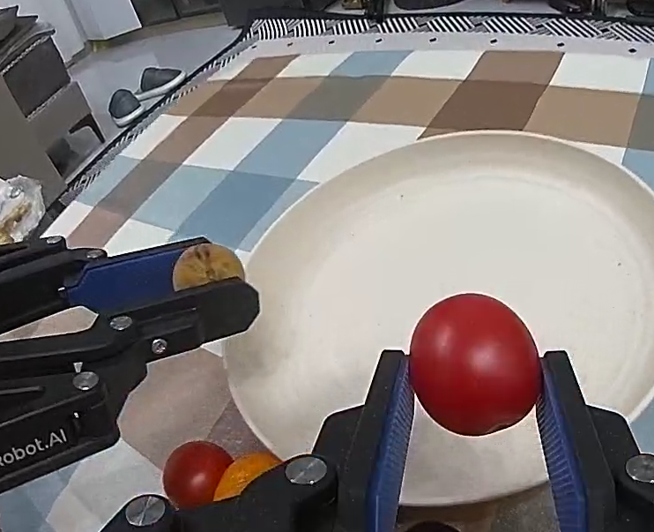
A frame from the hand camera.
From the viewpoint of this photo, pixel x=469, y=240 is 28.4 cm away.
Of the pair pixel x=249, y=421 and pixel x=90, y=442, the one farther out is pixel x=249, y=421.
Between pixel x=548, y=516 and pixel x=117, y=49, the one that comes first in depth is pixel x=548, y=516.
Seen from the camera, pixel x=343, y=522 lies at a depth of 7.3 cm.
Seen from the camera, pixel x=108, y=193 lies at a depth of 50.0 cm.
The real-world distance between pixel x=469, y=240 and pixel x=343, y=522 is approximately 23.0 cm.
